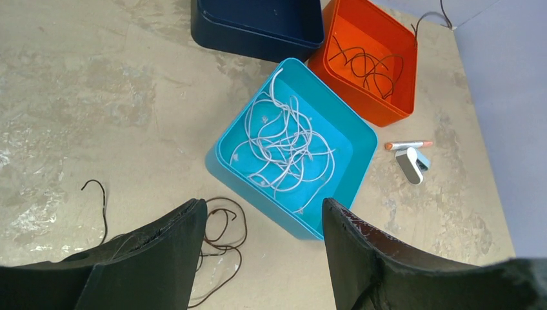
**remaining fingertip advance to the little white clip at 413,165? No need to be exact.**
roughly 23cm

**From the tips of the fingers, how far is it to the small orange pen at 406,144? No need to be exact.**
roughly 43cm

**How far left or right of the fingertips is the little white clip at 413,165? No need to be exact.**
24cm right

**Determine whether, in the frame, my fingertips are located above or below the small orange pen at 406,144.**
below

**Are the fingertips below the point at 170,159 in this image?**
yes

